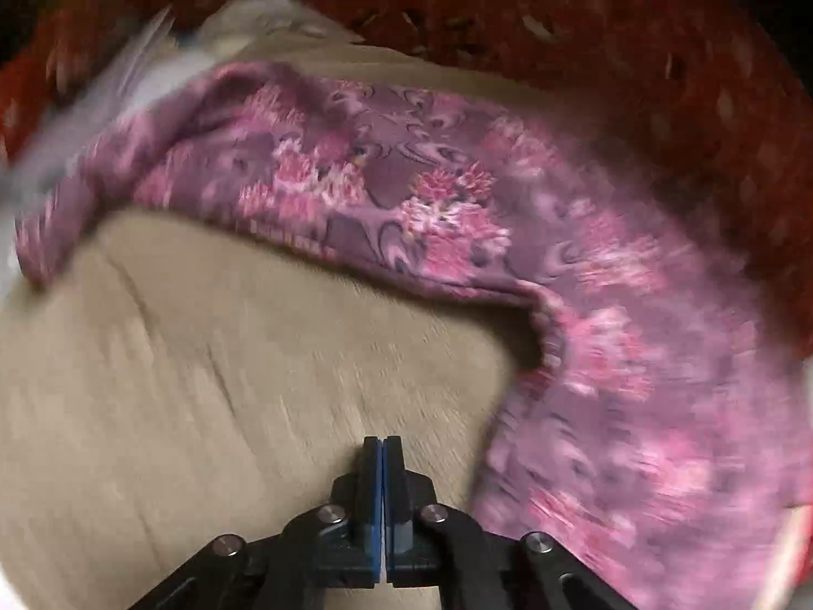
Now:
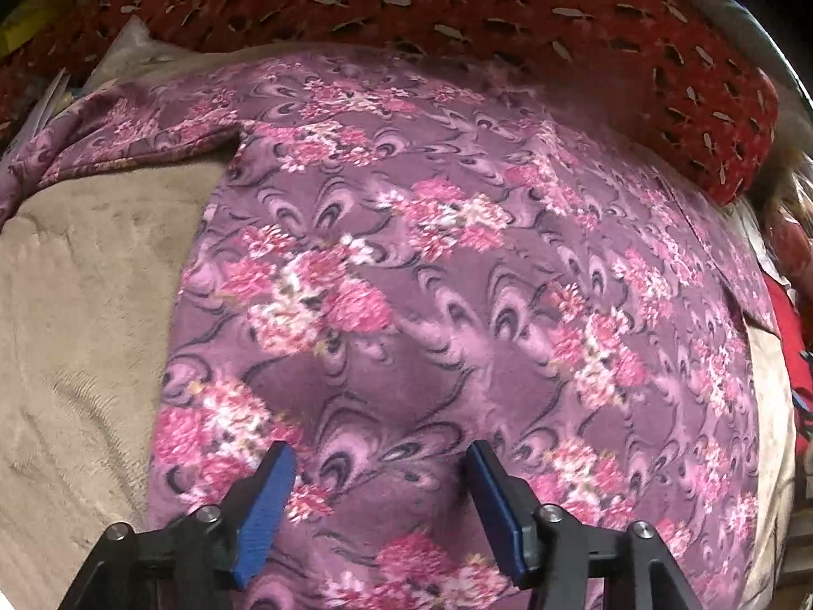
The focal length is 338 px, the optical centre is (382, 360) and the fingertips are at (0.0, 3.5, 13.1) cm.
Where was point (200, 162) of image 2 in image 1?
[459, 322]
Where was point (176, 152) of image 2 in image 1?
[427, 289]
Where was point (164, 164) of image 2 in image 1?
[397, 293]
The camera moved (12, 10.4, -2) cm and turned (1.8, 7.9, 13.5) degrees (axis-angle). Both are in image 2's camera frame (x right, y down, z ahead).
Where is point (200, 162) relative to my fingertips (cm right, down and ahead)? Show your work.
Match in image 1: (459, 322)
Lens distortion: too large to triangulate
Depth by eye ≈ 15.8 cm
Right of the camera ≈ -11.1 cm
Down from the camera ≈ -12.1 cm
Offset = (right, down, depth) - fingertips = (-11.1, -12.1, 15.8) - (0.0, 3.5, 13.1) = (-11.1, -15.6, 2.7) cm
Between the fingers? no
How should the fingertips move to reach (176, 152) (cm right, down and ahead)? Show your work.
Match in image 1: (427, 289)
Lens distortion: too large to triangulate
Depth by eye ≈ 15.4 cm
Right of the camera ≈ -13.1 cm
Down from the camera ≈ -13.2 cm
Offset = (right, down, depth) - fingertips = (-13.1, -13.2, 15.4) - (0.0, 3.5, 13.1) = (-13.1, -16.7, 2.3) cm
Between the fingers? no
